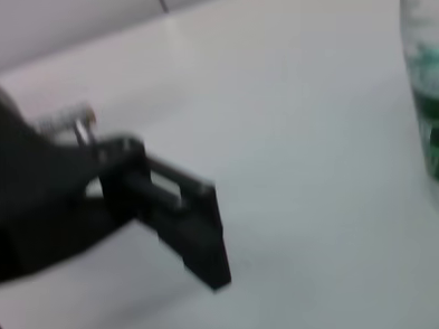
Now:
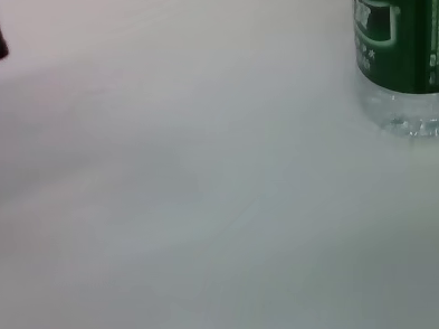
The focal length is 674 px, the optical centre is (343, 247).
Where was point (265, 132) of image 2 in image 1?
[353, 228]
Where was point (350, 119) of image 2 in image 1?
[424, 212]
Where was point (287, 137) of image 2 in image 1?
[372, 230]
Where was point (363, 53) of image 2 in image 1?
[429, 160]
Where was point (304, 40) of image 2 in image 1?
[385, 149]
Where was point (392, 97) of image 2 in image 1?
out of view
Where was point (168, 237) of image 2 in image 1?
[276, 319]
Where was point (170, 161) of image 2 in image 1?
[277, 256]
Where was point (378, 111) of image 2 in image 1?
out of view
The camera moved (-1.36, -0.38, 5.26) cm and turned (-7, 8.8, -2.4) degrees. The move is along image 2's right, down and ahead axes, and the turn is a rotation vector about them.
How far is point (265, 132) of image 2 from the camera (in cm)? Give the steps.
In image 1: (353, 228)
Lens distortion: small
With the camera's turn undone = (353, 228) rotated by (7, -8.8, 2.4) degrees = (251, 142)
Shift in x = 251 - 265 = -14 px
Pixels from centre = 251 - 343 = -92 px
Depth = (focal length * move right - pixels from centre * move ahead) / shift = (674 * (-1.36) - (-92) * 5.26) / (-14) = (-916.64 - (-483.92)) / (-14) = -432.72 / (-14) = 30.9 cm
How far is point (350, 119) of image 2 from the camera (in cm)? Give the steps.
In image 1: (424, 212)
Lens distortion: small
With the camera's turn undone = (424, 212) rotated by (7, -8.8, 2.4) degrees = (324, 130)
Shift in x = 324 - 350 = -26 px
Pixels from centre = 324 - 343 = -19 px
Depth = (focal length * move right - pixels from centre * move ahead) / shift = (674 * (-1.36) - (-19) * 5.26) / (-26) = (-916.64 - (-99.94)) / (-26) = -816.7 / (-26) = 31.4 cm
